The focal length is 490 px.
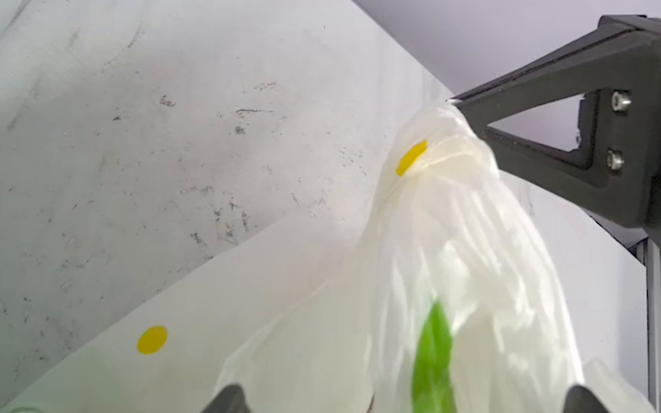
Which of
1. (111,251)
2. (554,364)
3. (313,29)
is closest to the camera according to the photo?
(554,364)

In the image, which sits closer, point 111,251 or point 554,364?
point 554,364

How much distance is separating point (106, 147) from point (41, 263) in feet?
0.264

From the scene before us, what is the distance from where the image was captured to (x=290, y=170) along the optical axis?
0.404 metres

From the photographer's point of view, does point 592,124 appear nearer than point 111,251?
Yes

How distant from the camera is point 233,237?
356 mm

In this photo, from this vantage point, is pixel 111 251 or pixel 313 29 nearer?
pixel 111 251

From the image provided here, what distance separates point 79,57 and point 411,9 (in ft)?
1.265

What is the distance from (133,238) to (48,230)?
0.140 feet

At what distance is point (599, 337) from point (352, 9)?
0.422 m

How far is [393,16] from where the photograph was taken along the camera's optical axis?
62.0 centimetres

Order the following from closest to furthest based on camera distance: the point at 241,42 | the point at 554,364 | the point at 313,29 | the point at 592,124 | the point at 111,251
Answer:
the point at 554,364 → the point at 592,124 → the point at 111,251 → the point at 241,42 → the point at 313,29

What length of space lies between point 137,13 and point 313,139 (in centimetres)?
17.0

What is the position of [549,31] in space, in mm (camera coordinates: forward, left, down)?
(530, -259, -193)

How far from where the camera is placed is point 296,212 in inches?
15.27

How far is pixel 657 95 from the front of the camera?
5.78 inches

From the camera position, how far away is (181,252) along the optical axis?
33.7cm

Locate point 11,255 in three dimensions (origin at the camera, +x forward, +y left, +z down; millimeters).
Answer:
(298, 165, 21)

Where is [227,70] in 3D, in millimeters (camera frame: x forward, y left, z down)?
(428, 84, -110)

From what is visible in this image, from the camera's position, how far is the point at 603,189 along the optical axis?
169mm

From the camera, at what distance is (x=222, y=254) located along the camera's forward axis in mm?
344

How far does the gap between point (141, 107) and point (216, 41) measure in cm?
9.9

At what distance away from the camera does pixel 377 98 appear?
49.6 centimetres
